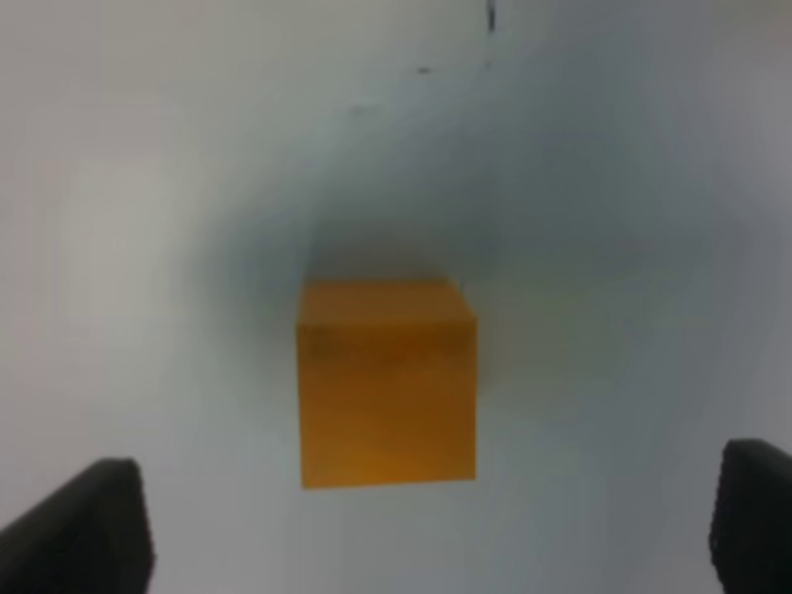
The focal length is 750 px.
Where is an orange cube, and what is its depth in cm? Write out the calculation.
Location: (386, 349)
Edge pixels: (300, 384), (475, 384)
Size in the image = 475 - 300 = 175 px
Actual size ≈ 3.8 cm
Depth = focal length × actual size / size in the image = 750 × 3.8 / 175 = 16.3 cm
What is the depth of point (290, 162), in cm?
19.2
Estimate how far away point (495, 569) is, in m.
0.220
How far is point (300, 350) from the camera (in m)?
0.162
